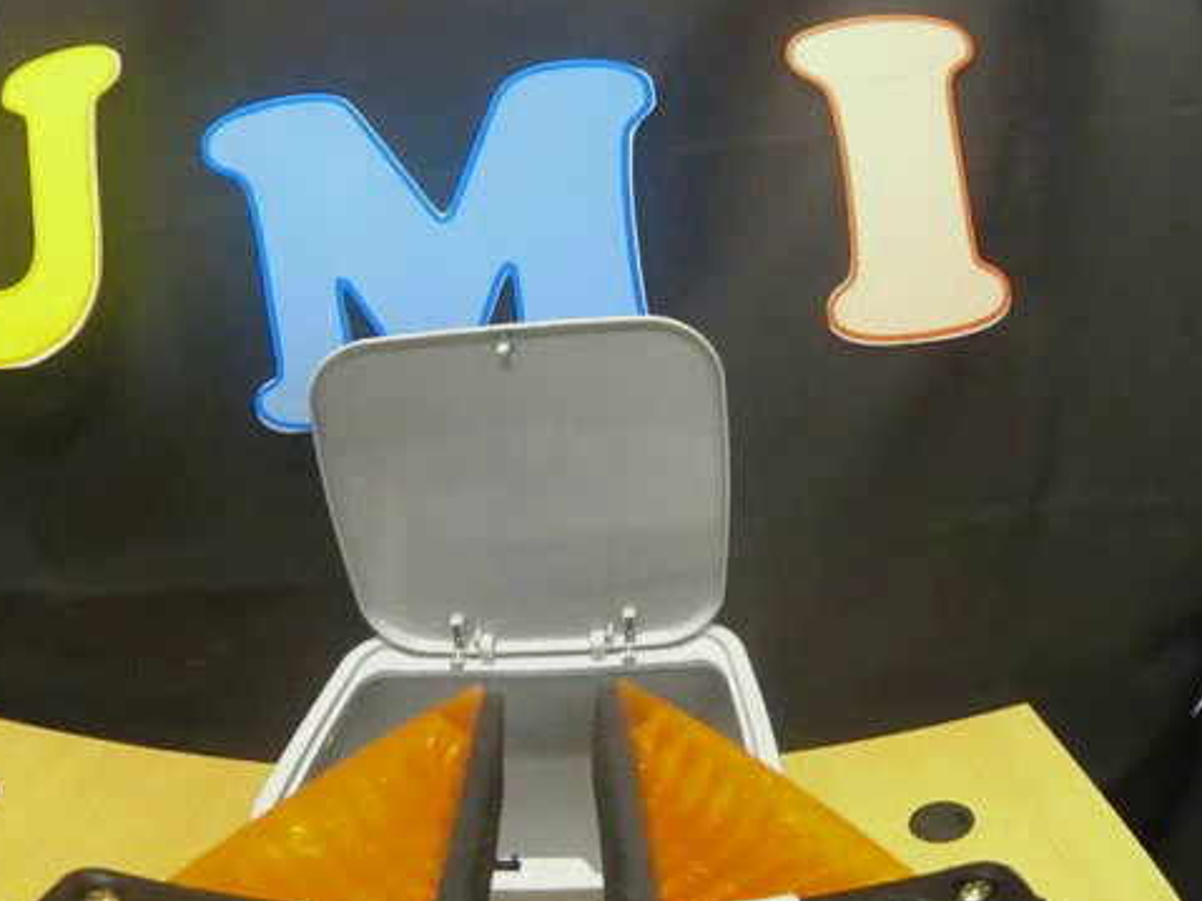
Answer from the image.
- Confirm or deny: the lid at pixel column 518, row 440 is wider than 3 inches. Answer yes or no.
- yes
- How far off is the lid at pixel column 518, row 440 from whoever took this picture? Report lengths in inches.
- roughly 14.3 inches
